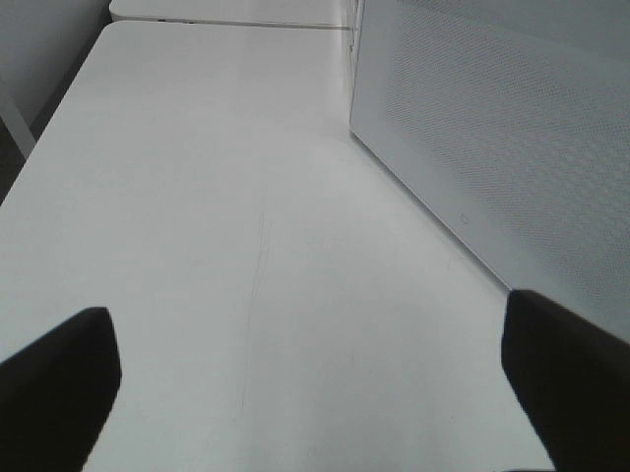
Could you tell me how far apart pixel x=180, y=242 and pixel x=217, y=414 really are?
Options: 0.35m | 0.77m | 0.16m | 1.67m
0.16m
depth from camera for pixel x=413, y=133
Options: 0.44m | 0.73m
0.44m
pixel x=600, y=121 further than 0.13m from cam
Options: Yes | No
Yes
